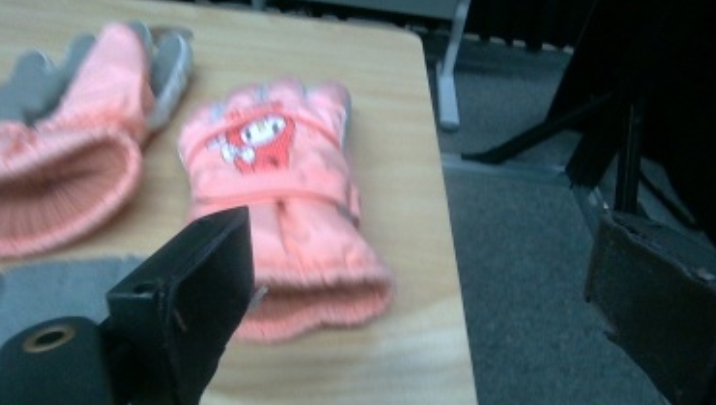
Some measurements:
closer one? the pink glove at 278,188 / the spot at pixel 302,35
The pink glove at 278,188 is closer to the camera.
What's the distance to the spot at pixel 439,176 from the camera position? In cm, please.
Maybe 28.6 cm.
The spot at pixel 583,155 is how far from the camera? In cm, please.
Its depth is about 123.1 cm.
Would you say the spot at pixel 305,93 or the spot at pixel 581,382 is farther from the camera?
The spot at pixel 581,382 is further away.
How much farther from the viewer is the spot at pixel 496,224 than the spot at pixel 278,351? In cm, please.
That's about 94.9 cm.
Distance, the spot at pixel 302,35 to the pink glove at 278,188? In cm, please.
Roughly 30.2 cm.
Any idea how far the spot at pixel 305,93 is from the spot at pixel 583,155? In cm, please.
Estimated: 120.4 cm.
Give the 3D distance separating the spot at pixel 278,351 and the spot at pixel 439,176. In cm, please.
About 15.9 cm.
